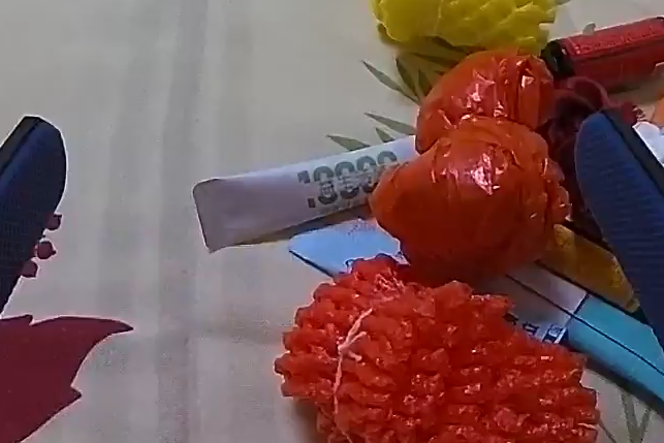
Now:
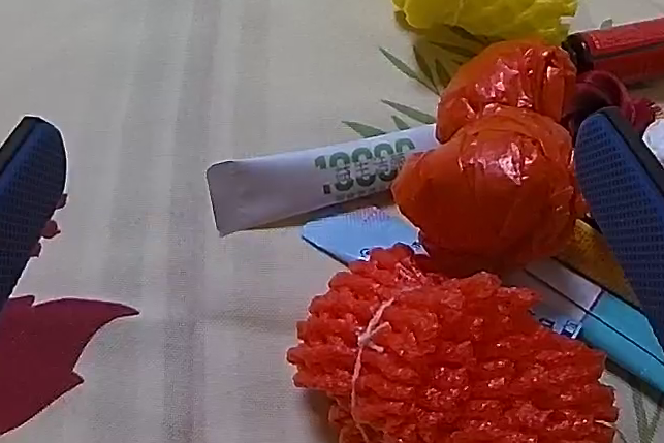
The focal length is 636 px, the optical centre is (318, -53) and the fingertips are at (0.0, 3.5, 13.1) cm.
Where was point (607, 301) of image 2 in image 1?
[592, 304]
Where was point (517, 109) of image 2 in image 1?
[492, 119]
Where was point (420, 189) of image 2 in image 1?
[396, 201]
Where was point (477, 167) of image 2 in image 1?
[449, 178]
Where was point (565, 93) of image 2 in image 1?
[542, 101]
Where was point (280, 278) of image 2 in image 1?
[269, 290]
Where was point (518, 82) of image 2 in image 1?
[494, 92]
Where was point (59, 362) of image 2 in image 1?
[56, 379]
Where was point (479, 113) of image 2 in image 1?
[455, 124]
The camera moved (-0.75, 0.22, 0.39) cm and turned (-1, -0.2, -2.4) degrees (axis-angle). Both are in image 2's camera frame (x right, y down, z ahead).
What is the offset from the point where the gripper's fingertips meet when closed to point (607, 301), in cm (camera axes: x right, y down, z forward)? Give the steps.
In image 1: (592, 304)
Lens distortion: too large to triangulate
Depth: about 14.9 cm
Right of the camera: about 8.4 cm
Down from the camera: about 10.2 cm
Offset = (right, down, depth) - fingertips = (8.4, 10.2, 14.9) - (0.0, 3.5, 13.1) = (8.4, 6.7, 1.8) cm
Between the fingers? no
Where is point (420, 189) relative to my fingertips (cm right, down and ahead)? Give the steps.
In image 1: (396, 201)
Lens distortion: large, but it has little effect on this depth
With the camera's turn undone = (396, 201) rotated by (1, 0.2, 2.4) degrees = (387, 191)
Parallax in x = 387 - 420 = -33 px
Pixels from centre = 387 - 318 = 69 px
Depth = (focal length * move right - pixels from centre * move ahead) / parallax = (636 * (-0.75) - 69 * 0.39) / (-33) = (-477 - 26.91) / (-33) = -503.91 / (-33) = 15.3 cm
Right of the camera: about 2.6 cm
Down from the camera: about 6.2 cm
Offset = (right, down, depth) - fingertips = (2.6, 6.2, 15.3) - (0.0, 3.5, 13.1) = (2.6, 2.7, 2.2) cm
Between the fingers? no
